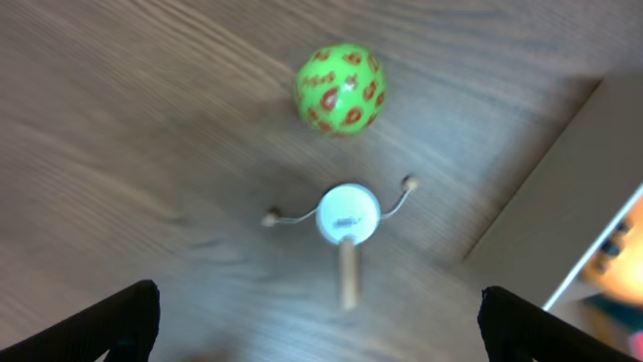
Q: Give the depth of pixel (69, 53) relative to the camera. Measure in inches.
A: 11.3 inches
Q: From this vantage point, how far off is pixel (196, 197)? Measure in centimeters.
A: 29.1 centimeters
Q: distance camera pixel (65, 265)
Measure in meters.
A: 0.309 meters
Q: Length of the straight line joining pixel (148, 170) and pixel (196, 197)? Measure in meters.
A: 0.051 meters
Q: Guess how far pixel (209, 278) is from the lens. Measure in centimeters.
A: 29.8 centimeters
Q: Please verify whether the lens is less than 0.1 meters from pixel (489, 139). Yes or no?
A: no
